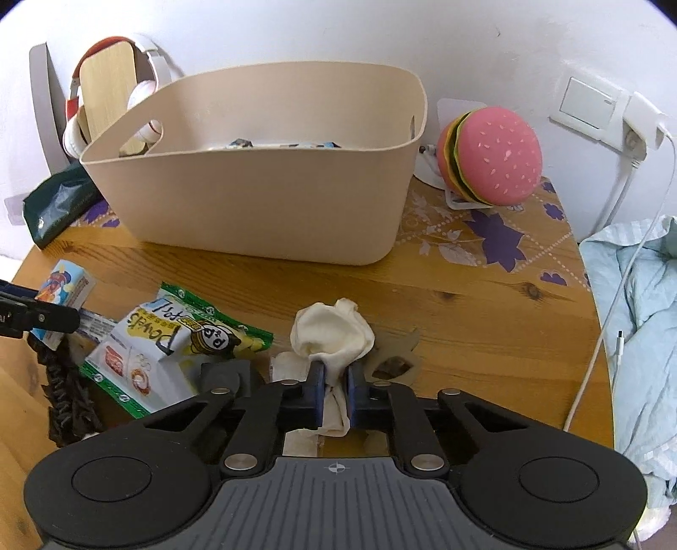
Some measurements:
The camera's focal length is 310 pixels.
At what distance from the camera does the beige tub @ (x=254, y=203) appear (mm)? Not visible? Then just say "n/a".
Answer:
210
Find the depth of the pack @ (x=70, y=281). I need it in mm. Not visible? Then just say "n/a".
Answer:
188
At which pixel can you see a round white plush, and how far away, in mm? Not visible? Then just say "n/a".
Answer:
n/a
